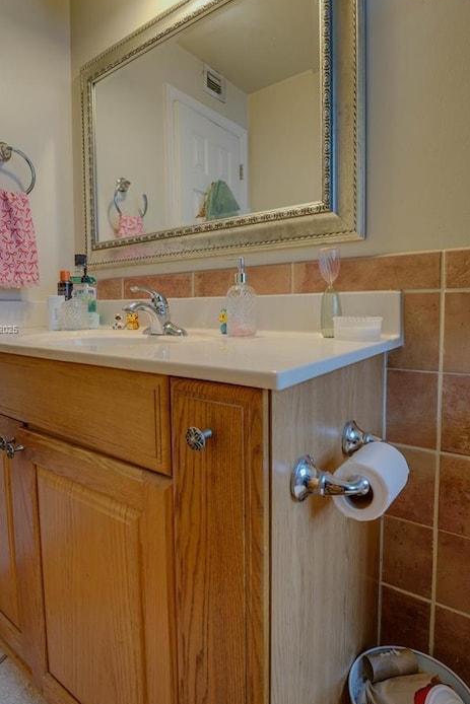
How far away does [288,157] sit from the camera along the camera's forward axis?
931mm

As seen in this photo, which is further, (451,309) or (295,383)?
(451,309)

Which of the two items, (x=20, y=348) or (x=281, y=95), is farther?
(x=281, y=95)

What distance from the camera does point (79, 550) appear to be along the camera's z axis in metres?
0.67

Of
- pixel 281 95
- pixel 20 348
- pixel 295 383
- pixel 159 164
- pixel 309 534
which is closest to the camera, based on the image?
pixel 295 383

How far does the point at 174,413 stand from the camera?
0.52 meters

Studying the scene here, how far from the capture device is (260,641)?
49 centimetres

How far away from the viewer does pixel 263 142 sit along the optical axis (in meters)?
0.96

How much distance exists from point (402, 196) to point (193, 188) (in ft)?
1.89

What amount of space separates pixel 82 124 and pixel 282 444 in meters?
1.46

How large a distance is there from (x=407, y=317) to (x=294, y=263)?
0.94 feet

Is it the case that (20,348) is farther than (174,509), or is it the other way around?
(20,348)

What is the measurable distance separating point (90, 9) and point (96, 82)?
0.87 ft

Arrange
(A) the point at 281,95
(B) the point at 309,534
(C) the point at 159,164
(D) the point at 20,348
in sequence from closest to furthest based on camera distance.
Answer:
(B) the point at 309,534 < (D) the point at 20,348 < (A) the point at 281,95 < (C) the point at 159,164

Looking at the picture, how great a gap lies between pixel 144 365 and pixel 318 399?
0.80 feet

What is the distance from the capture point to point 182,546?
0.54 metres

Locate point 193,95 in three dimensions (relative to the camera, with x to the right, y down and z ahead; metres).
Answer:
(-0.12, -0.74, 1.08)

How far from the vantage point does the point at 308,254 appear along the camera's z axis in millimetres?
937

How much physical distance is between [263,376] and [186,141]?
3.14 feet

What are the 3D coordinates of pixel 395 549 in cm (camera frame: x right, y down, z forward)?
(34, 41, 88)

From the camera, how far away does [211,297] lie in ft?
3.58

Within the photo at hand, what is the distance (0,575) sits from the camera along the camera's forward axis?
35.2 inches

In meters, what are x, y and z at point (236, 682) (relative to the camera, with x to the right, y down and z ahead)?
(0.00, 0.42, 0.52)
